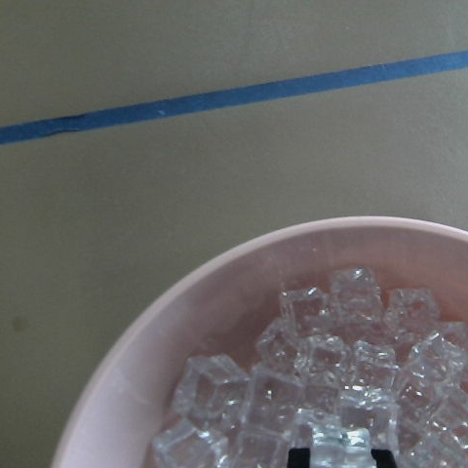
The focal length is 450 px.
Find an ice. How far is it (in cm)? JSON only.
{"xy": [209, 394], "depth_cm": 19.2}
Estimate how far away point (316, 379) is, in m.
0.19
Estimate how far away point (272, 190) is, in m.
0.25
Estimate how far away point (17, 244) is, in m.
0.24
